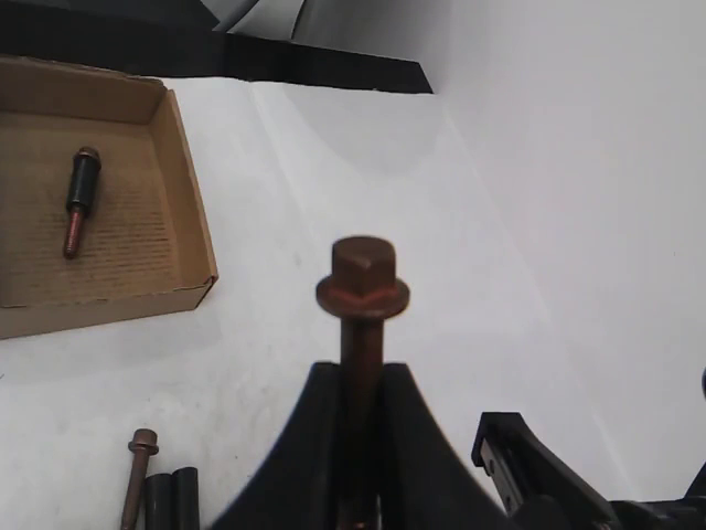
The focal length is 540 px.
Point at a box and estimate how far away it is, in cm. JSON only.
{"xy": [146, 262], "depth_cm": 35.6}
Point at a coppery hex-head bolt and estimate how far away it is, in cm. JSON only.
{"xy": [86, 160], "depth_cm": 35.2}
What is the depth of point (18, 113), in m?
0.357
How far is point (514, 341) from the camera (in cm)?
50.3
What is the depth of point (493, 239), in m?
0.558
